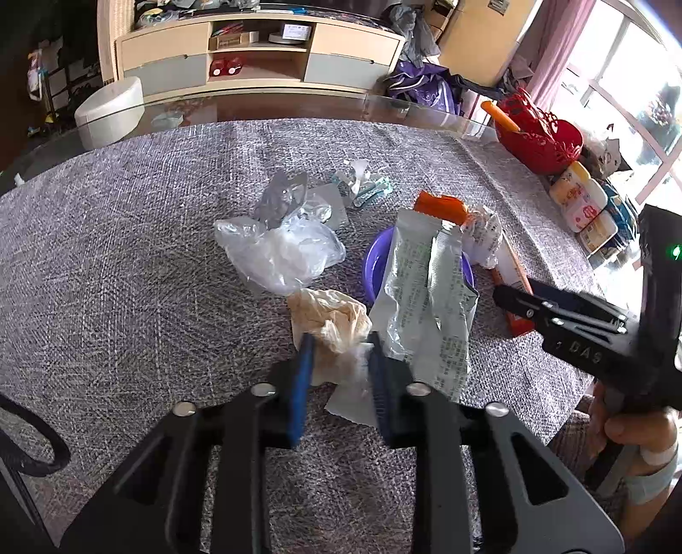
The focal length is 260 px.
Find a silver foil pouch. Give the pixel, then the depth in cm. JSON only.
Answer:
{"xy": [426, 290], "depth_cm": 14.3}

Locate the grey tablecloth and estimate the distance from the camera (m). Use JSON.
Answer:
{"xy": [128, 256], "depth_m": 0.136}

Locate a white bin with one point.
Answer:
[111,111]

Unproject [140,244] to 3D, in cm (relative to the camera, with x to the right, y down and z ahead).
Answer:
(-14.1, -2.1, 14.3)

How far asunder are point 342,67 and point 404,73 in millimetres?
351

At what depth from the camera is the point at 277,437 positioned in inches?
2.41

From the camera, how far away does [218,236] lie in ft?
0.407

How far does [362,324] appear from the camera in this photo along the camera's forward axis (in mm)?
122

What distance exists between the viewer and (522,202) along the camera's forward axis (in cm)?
31.4

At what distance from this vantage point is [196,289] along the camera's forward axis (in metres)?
0.140

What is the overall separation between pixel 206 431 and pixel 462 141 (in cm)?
45.5

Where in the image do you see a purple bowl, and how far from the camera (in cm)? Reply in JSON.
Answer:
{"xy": [375, 260], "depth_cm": 16.1}

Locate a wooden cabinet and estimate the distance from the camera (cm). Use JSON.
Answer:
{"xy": [260, 56], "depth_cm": 102.3}

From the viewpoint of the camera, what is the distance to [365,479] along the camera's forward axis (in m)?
0.108

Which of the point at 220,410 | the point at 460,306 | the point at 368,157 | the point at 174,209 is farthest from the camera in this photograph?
the point at 368,157

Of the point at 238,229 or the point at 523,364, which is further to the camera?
the point at 523,364

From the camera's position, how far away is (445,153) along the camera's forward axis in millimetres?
312

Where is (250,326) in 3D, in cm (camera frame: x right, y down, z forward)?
(-5.1, 2.9, 13.8)

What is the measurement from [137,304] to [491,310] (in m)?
0.255

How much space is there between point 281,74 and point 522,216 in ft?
4.487

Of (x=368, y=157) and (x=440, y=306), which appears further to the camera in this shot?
(x=368, y=157)

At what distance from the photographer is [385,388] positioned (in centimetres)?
8.0
